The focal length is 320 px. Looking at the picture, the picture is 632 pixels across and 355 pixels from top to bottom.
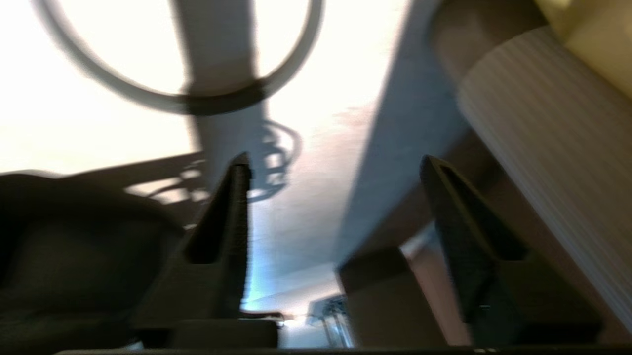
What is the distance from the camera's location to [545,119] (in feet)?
0.93

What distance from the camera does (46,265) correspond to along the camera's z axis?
1.277 feet

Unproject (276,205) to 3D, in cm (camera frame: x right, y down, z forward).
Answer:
(-8.2, 5.5, 65.7)

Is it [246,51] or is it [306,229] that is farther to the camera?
[306,229]

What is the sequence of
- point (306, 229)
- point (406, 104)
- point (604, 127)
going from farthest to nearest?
point (306, 229)
point (406, 104)
point (604, 127)

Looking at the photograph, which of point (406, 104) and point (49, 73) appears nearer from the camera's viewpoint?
point (49, 73)

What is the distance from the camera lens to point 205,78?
14.91 inches

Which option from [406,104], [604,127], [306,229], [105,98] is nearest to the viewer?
[604,127]

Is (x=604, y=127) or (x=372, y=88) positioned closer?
(x=604, y=127)

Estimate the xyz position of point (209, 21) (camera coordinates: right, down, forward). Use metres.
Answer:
(-0.110, -0.163, 0.326)

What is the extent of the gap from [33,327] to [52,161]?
198 mm

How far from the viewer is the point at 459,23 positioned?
14.30 inches

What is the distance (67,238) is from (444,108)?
24.24 inches

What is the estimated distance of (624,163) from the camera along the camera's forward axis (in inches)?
9.55

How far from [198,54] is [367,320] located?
86.8cm

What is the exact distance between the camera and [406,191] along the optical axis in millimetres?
772

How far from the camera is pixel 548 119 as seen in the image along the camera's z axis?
282mm

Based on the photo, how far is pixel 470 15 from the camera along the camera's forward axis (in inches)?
14.00

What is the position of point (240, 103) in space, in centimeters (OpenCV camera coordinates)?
(-10.0, -9.9, 41.4)

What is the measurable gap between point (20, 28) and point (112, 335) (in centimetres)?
33.5

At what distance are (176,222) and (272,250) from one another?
289 mm

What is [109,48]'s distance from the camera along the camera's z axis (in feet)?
1.05

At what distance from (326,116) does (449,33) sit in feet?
0.65
